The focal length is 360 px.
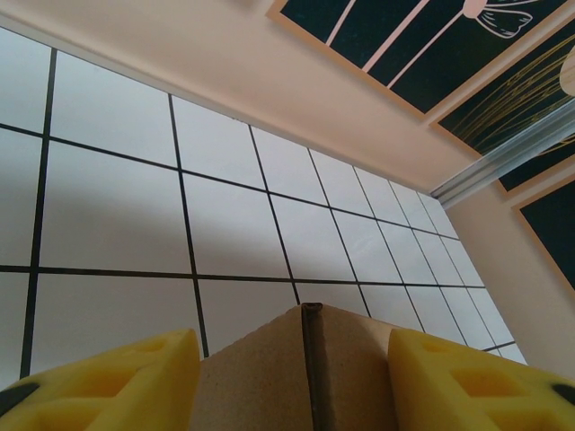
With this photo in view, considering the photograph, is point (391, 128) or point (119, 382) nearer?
point (119, 382)

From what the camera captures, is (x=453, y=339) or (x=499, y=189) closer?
(x=453, y=339)

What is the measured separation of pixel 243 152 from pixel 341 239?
0.500 feet

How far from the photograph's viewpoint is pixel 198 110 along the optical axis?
0.37 metres

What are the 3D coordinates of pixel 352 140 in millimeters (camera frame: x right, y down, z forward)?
(106, -122, 564)

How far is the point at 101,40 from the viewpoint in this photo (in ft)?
1.07

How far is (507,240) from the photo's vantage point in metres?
0.70

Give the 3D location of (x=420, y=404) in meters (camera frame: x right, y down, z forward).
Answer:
(0.028, 0.038, 0.072)

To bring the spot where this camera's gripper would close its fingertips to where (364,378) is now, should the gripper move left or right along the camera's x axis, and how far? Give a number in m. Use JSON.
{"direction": "right", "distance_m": 0.018}

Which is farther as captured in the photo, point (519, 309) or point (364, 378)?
point (519, 309)

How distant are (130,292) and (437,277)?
457 mm

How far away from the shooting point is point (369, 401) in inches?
3.37

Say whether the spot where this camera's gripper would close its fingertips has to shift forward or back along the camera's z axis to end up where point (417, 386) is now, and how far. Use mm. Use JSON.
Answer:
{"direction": "back", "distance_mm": 21}

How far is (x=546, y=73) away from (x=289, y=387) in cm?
67.0

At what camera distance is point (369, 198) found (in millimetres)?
528

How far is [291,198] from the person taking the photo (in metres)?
0.40

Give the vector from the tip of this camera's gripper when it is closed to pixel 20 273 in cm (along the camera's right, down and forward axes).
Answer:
(-14.6, -0.4, 9.8)

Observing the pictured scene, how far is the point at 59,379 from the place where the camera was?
0.216 feet

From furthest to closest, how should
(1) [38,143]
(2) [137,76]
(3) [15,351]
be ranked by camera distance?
(2) [137,76] > (1) [38,143] > (3) [15,351]

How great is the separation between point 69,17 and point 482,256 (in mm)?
774

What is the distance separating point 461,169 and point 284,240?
559 mm

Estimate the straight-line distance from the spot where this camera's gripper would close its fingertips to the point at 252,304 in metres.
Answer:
0.20

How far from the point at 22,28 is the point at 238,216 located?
229 millimetres

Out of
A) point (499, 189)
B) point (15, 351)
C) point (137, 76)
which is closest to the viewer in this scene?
point (15, 351)

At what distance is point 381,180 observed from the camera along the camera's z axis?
23.55 inches

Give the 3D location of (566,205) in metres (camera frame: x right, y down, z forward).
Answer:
(0.514, -0.023, 0.644)

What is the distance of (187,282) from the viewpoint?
256 millimetres
